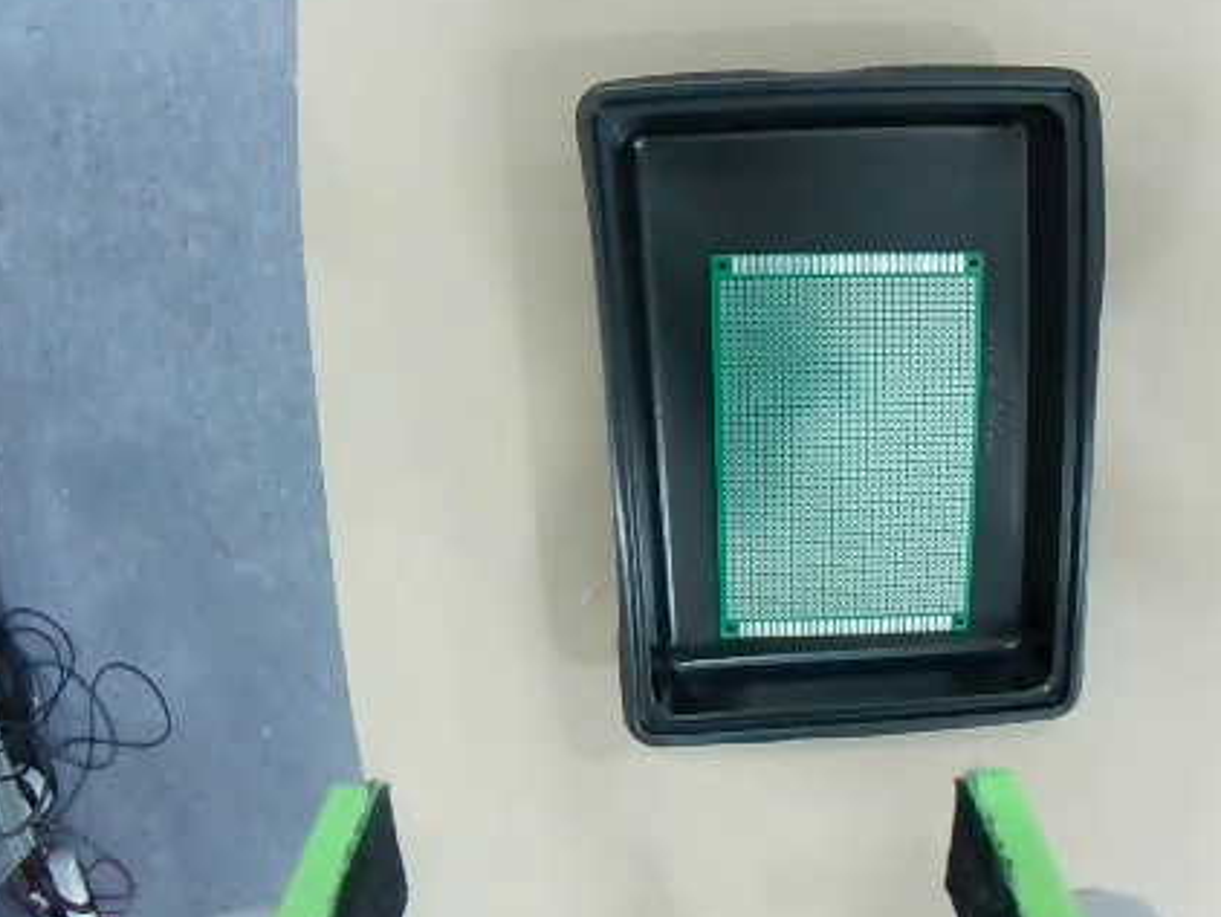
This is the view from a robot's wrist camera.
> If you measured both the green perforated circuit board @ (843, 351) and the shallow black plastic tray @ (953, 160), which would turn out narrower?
the green perforated circuit board
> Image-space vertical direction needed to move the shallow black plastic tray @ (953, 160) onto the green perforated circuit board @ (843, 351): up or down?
down
